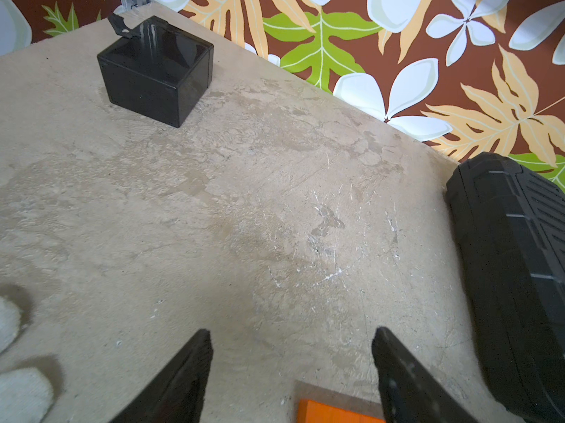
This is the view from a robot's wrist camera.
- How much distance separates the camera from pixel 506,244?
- 8.8 in
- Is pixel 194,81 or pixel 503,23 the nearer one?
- pixel 194,81
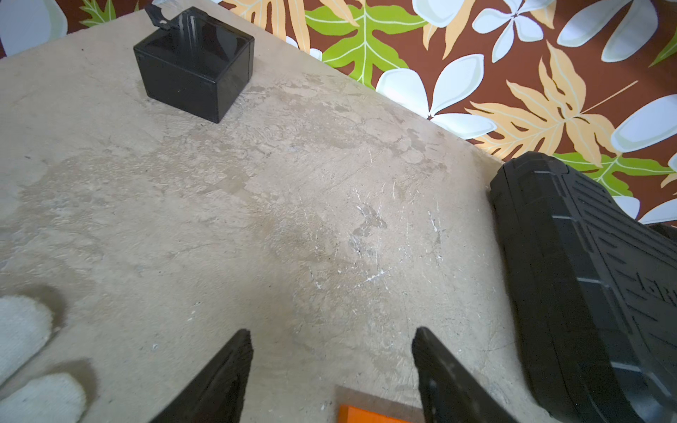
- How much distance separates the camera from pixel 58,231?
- 6.0 in
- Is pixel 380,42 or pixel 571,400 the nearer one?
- pixel 571,400
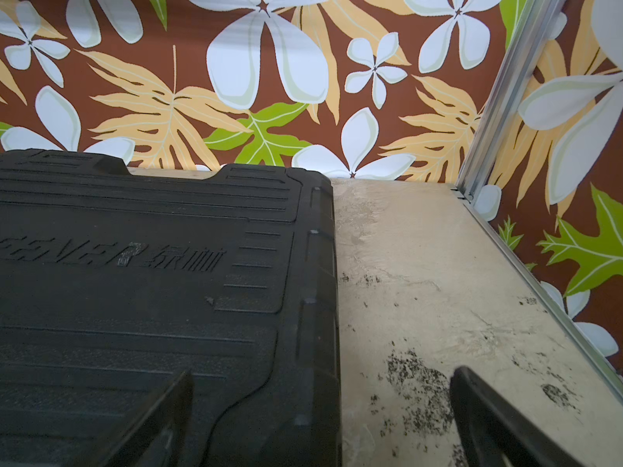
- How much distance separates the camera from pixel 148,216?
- 8.6 in
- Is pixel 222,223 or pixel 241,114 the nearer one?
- pixel 222,223
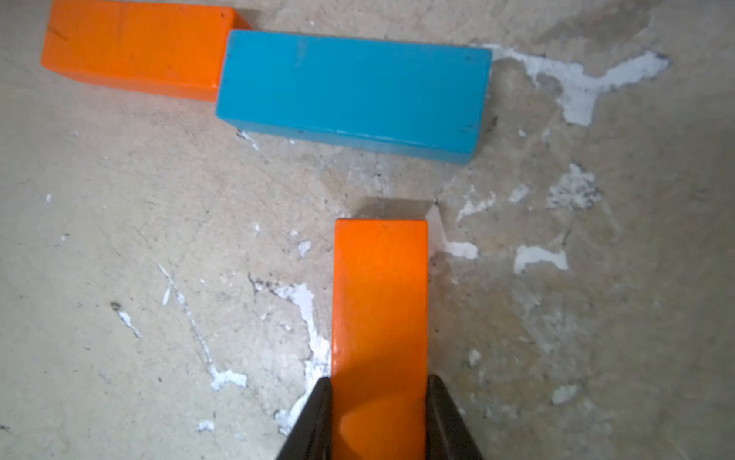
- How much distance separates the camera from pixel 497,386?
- 3.7 in
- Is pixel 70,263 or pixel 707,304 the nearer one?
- pixel 707,304
